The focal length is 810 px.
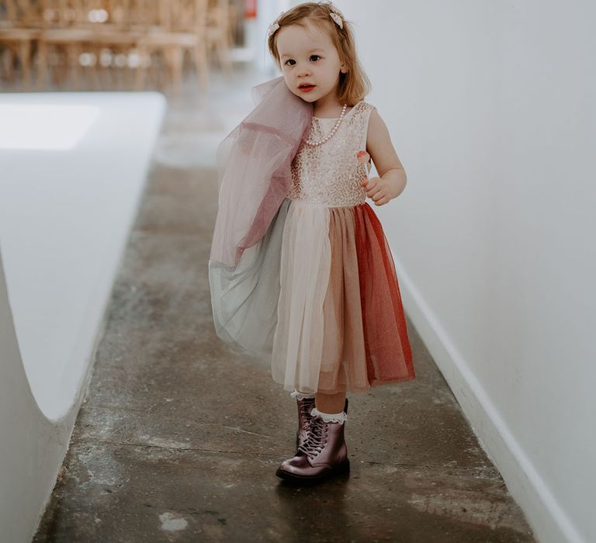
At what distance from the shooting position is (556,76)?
5.11ft

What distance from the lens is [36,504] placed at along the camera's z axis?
164cm

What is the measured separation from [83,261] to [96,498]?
1.64 m

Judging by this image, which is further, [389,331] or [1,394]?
[389,331]

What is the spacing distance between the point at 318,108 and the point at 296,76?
0.36 feet

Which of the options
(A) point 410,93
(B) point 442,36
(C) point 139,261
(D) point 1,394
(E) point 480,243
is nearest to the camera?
(D) point 1,394

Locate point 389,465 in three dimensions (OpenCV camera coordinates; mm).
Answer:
(217, 460, 1923)

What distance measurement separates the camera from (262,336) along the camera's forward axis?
1830 mm

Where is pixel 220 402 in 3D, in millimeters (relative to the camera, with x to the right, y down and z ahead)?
(-213, 363, 2230)

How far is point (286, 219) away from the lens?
173 centimetres

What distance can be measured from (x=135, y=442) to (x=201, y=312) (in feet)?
3.23

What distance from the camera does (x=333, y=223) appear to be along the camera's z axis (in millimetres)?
1701

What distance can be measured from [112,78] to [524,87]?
29.1ft

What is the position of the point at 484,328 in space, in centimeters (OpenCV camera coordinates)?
(47, 14, 203)

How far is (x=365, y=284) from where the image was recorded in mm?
1734

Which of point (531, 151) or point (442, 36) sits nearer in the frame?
point (531, 151)

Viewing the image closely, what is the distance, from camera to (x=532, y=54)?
168cm

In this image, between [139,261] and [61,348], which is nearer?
[61,348]

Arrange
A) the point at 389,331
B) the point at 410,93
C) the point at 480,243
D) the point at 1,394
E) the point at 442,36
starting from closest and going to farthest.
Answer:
the point at 1,394 → the point at 389,331 → the point at 480,243 → the point at 442,36 → the point at 410,93

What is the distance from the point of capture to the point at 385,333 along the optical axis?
1731 millimetres

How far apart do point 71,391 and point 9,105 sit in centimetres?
580

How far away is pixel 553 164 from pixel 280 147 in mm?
543

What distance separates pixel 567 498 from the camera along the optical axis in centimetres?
154
